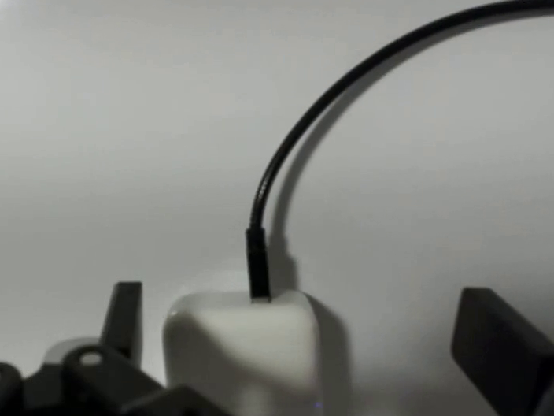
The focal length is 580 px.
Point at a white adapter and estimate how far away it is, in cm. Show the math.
Pixel: (240, 343)
Edge pixels: (165, 364), (320, 363)
Size in pixels = sqrt((320 - 165)**2 + (364 - 363)**2) = 155 px
Actual size ~ 4.5 cm
Depth = focal length * actual size / size in pixels = 580 * 4.5 / 155 = 16.8 cm
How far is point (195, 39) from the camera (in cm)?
17.7
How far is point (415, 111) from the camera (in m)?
0.175
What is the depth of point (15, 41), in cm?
18.3
